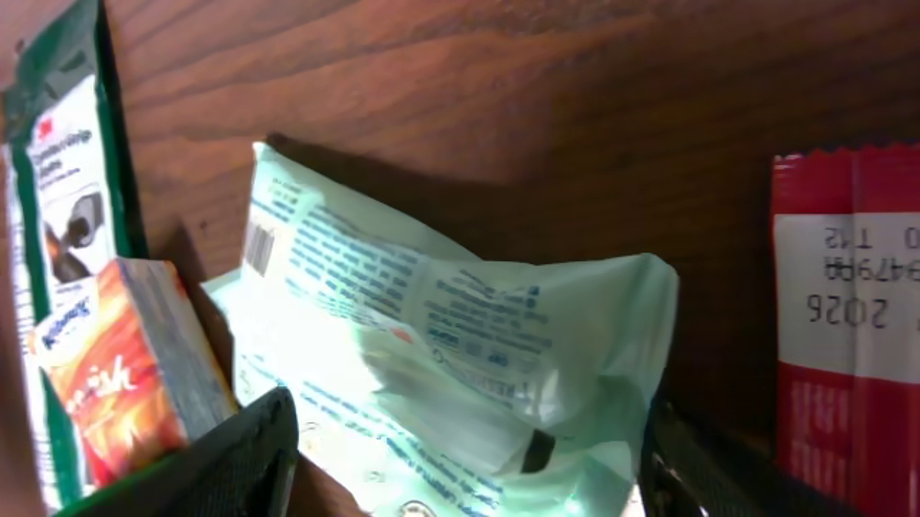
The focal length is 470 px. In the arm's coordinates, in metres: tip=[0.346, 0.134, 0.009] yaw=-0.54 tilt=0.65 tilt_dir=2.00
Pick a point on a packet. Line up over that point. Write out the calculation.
Packet: pixel (433, 331)
Spot straight below the gripper: (471, 415)
Gap right in the picture ≈ -0.010 m
Gap up in the picture ≈ 0.017 m
Picture right, in the arm's axes = (cos(yaw), sin(yaw)) = (cos(-0.54), sin(-0.54)) = (0.858, -0.514)
Picture up, in the arm's axes = (-sin(yaw), cos(yaw)) = (0.514, 0.858)
Move = gap right × picture right + gap up × picture up = -0.010 × (0.858, -0.514) + 0.017 × (0.514, 0.858) = (0.000, 0.020) m
Target = tip + move = (0.346, 0.134) + (0.000, 0.020) = (0.346, 0.154) m
Length of the move = √(0.000² + 0.020²) = 0.02000 m
Already lined up (within 0.02 m)? 0.02000 ≥ 0.02, so no
